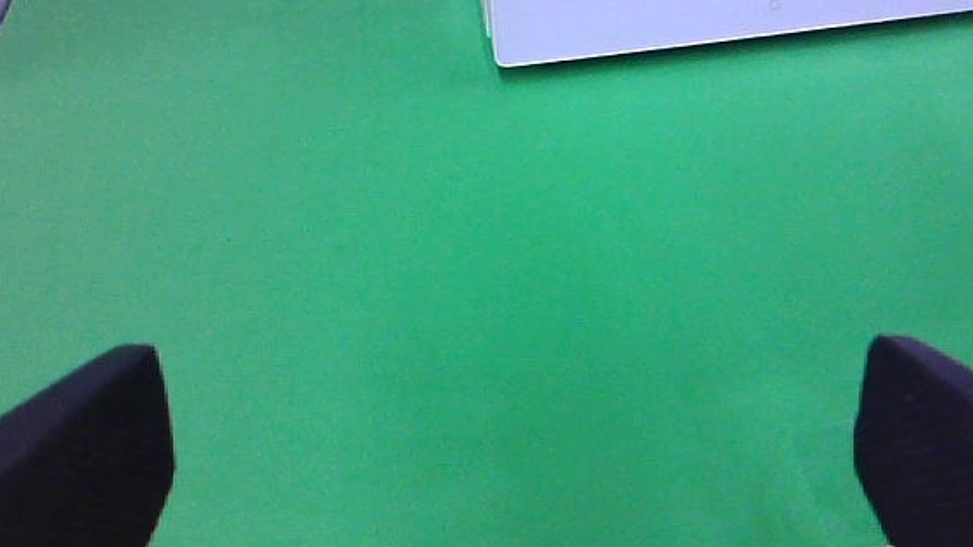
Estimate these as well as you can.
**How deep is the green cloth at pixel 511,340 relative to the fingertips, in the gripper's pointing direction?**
254 mm

